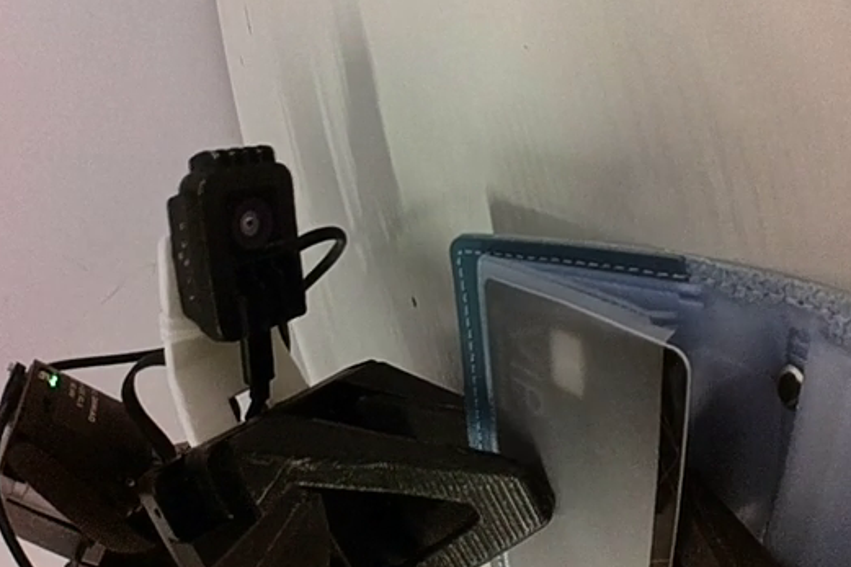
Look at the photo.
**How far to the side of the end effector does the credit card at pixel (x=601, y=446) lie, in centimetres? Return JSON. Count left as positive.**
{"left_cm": -2.2}

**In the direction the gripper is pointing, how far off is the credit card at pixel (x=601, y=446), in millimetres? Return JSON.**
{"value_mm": 7}

